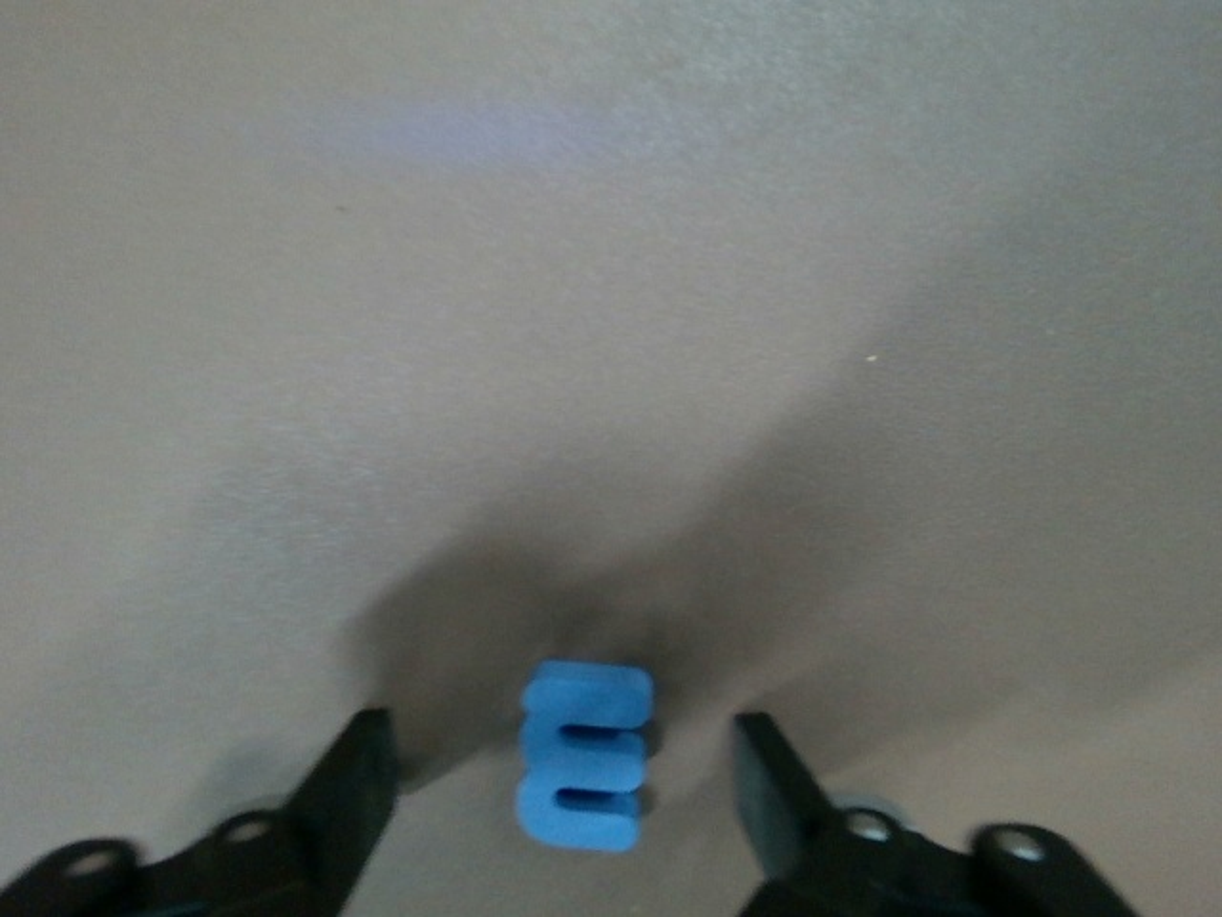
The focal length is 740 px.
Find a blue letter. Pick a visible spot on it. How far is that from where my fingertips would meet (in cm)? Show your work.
Where the fingertips would meet: pixel (566, 730), depth ≈ 16.4 cm
Blue letter: pixel (583, 753), depth ≈ 13.8 cm
Forward = object depth - fingertip depth = 13.8 - 16.4 = -2.6 cm
Right of the fingertips ≈ 0.5 cm
Down from the fingertips ≈ -0.5 cm
Distance = sqrt(forward^2 + right^2 + down^2) = sqrt((-2.6)^2 + 0.5^2 + (-0.5)^2) = 2.7 cm
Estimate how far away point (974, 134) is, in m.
0.121
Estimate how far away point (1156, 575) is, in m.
0.137
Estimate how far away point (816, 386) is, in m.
0.131
